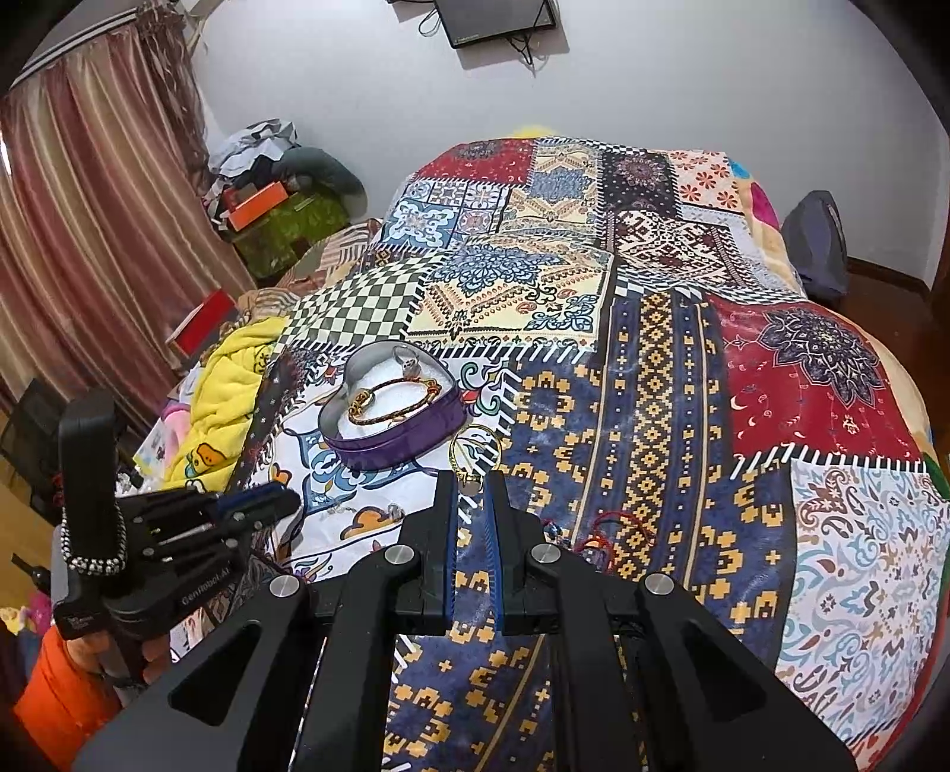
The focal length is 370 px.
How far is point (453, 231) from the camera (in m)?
0.61
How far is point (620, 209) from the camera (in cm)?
51.5
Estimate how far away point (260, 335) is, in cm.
55.7
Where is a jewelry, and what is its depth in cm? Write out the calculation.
Pixel: (364, 398)
Edges: (347, 411), (440, 386)
Apparent size = √((440 − 347)² + (411 − 386)²) = 96 px
Physical size ≈ 6.8 cm
Depth = focal length × physical size / apparent size = 370 × 6.8 / 96 = 26.2 cm
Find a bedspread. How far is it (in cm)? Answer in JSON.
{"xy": [615, 309], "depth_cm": 24.7}
